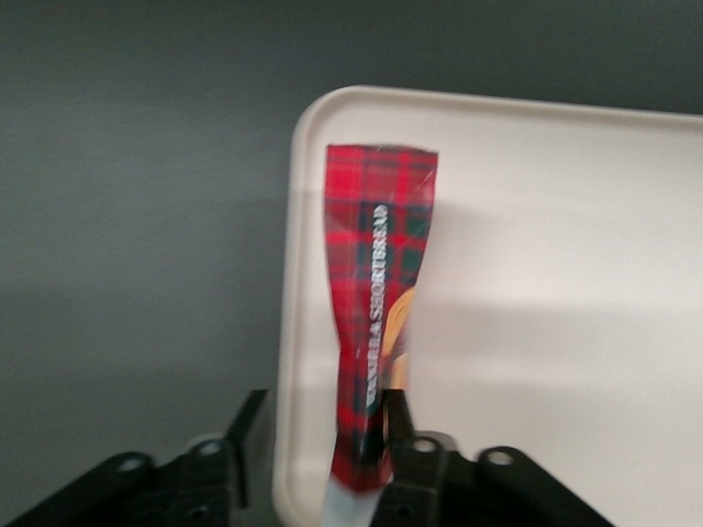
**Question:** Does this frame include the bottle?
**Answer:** No

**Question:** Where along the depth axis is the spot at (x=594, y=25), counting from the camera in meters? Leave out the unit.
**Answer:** 0.253

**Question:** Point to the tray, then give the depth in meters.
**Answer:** (x=549, y=276), 0.257 meters

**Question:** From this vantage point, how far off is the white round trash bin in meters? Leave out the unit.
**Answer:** No white round trash bin in view

